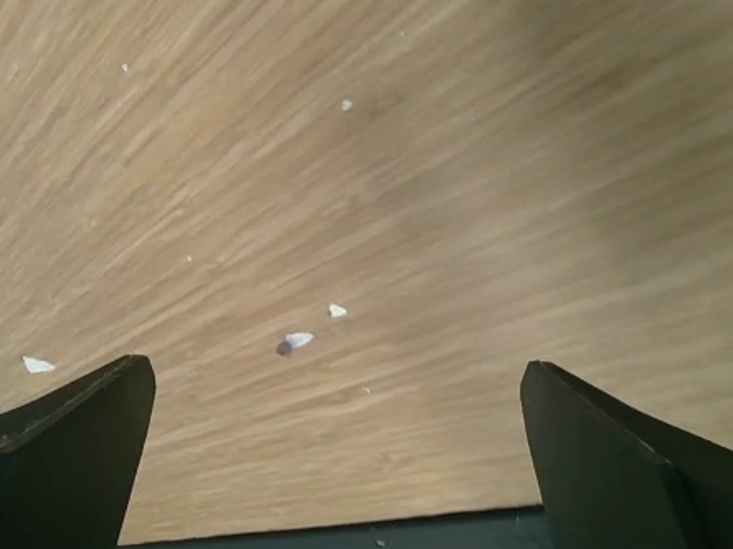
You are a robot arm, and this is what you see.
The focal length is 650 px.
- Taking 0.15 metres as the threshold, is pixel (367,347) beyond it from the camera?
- yes
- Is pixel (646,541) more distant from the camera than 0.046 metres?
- yes
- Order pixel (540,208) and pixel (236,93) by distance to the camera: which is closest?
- pixel (540,208)
